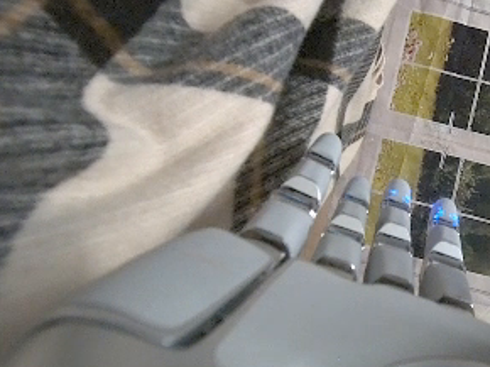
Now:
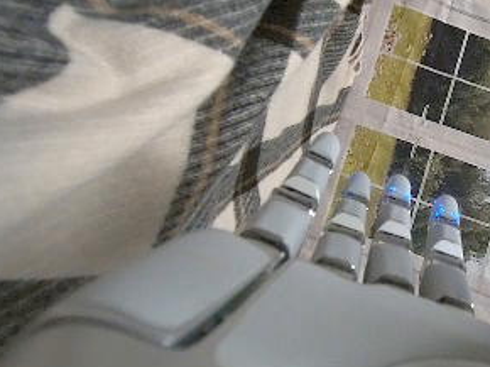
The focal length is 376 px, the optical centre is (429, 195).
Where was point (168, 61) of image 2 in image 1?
[208, 119]
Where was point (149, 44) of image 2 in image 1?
[188, 105]
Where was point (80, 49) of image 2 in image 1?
[118, 123]
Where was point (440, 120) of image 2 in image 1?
[467, 127]
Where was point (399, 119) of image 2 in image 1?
[425, 129]
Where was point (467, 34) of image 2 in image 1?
[489, 35]
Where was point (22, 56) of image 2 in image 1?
[60, 148]
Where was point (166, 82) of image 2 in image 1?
[208, 142]
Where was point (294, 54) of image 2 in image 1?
[332, 88]
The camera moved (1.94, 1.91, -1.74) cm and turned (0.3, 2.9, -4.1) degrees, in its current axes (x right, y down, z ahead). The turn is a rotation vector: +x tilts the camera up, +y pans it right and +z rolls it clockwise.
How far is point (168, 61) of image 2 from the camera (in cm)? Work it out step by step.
Match in image 1: (208, 119)
Lens distortion: small, but non-square pixels can throw off triangulation
Depth by eye ≈ 15.5 cm
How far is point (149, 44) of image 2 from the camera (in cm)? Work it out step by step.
Match in image 1: (188, 105)
Lens distortion: small, but non-square pixels can throw off triangulation
Depth by eye ≈ 14.8 cm
